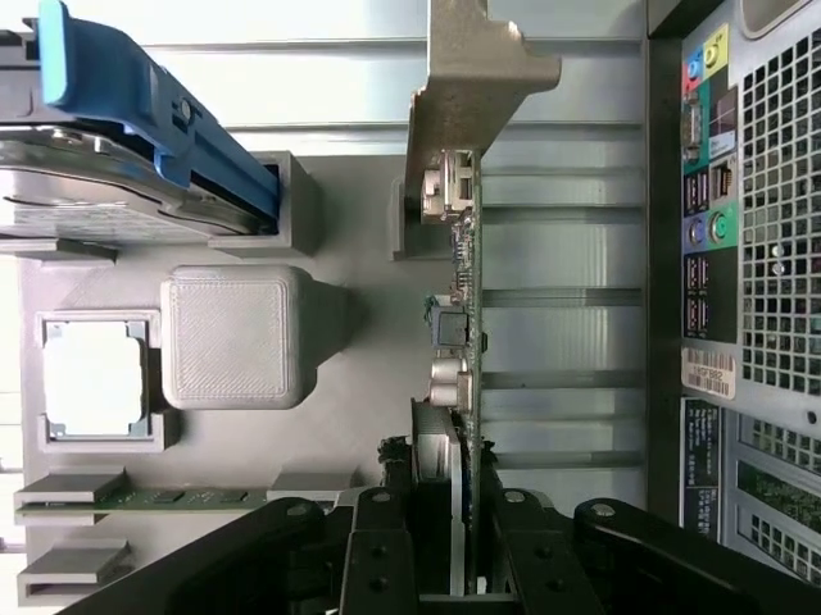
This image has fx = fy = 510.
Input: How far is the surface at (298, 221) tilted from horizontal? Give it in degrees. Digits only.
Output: 85
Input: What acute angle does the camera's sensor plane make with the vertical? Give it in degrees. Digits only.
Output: 88
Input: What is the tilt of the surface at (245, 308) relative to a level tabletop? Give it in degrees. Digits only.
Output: 2
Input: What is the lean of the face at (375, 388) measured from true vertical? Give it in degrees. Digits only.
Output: 88
